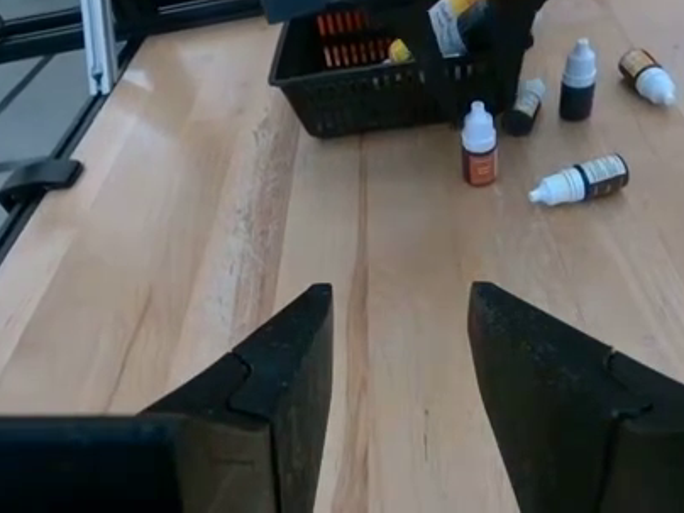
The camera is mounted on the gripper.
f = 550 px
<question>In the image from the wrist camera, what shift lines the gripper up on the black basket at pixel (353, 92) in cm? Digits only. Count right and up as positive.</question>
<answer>-0.7, +0.5</answer>
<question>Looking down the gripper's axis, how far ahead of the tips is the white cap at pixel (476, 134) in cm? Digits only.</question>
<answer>19.1</answer>
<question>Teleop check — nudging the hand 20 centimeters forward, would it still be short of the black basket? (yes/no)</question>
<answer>Yes</answer>
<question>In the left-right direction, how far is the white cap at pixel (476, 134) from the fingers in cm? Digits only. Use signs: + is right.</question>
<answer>+5.8</answer>
